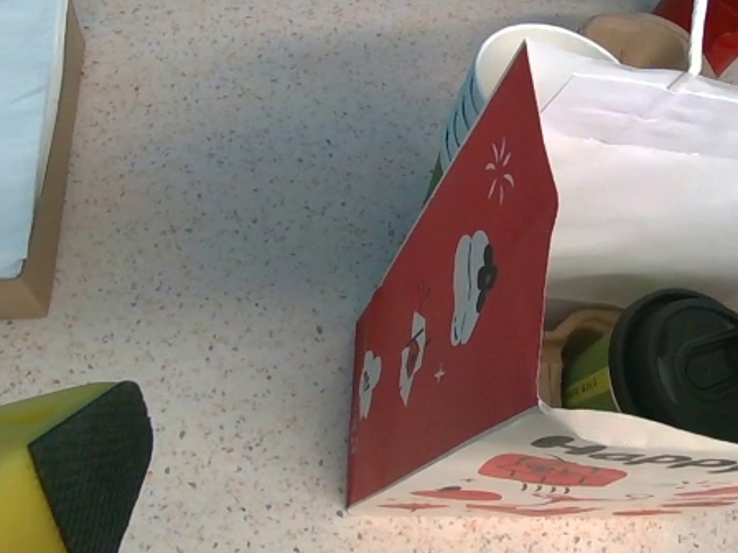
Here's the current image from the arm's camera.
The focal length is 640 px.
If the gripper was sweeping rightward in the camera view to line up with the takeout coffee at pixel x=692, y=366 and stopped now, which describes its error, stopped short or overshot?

stopped short

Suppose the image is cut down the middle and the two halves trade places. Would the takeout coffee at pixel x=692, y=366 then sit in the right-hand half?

no

